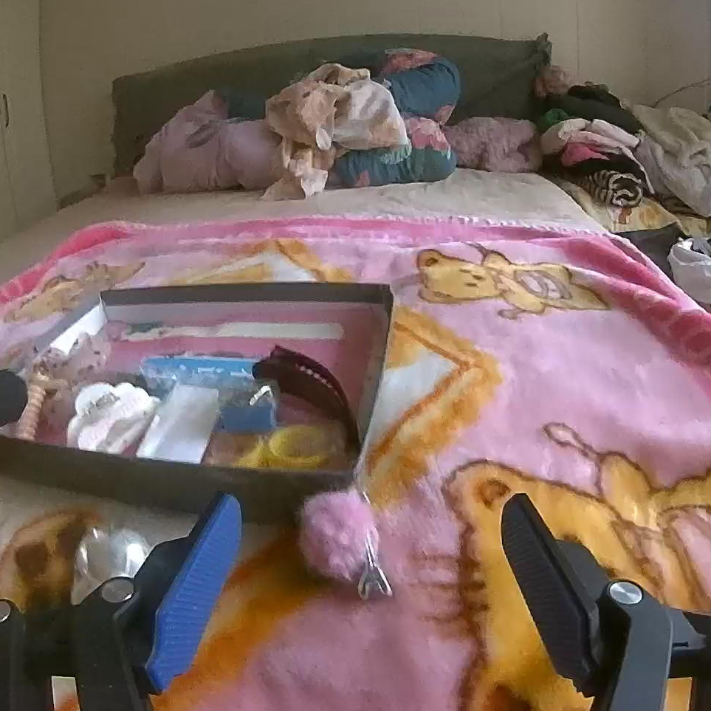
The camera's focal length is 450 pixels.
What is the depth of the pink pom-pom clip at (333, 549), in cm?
18.4
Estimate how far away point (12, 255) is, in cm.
89.7
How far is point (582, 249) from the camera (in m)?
0.553
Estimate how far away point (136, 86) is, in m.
1.716
